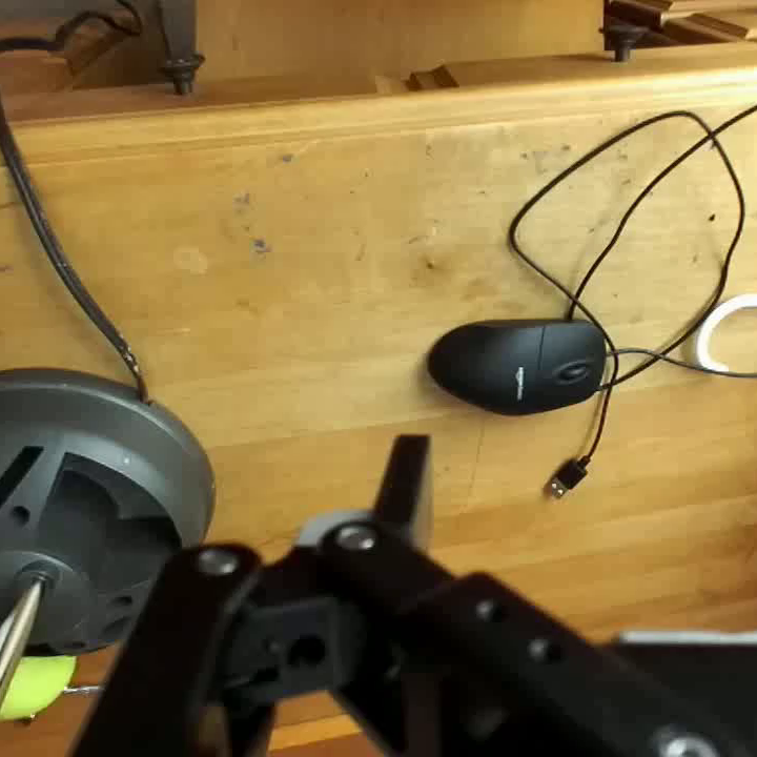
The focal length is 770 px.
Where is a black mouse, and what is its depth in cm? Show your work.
Pixel: (519, 366)
Opposite edges: (428, 367), (602, 367)
Size in pixels = 602 - 428 = 174 px
Real size: about 10.4 cm
Depth = focal length * real size / size in pixels = 770 * 10.4 / 174 = 46.0 cm
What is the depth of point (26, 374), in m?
0.414
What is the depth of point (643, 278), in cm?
46.7
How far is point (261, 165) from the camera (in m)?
0.389
